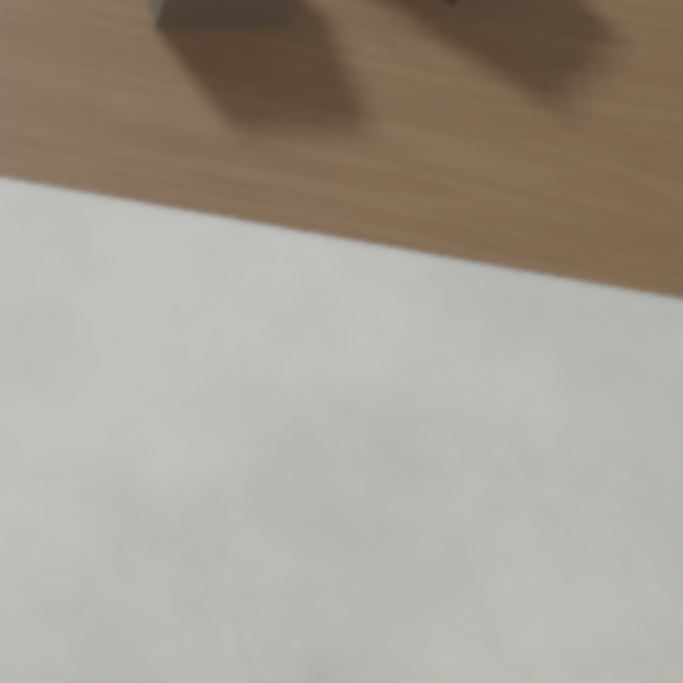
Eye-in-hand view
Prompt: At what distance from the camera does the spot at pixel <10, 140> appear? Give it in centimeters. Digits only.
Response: 39.7

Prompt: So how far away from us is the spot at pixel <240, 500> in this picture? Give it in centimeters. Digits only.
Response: 35.7

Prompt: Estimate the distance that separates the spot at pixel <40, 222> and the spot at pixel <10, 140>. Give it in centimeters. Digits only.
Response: 2.8

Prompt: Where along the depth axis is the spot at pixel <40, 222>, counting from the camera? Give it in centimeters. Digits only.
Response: 38.5

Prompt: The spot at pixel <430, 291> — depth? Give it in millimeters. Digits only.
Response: 412

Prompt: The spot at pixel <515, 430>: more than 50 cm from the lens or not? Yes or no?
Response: no

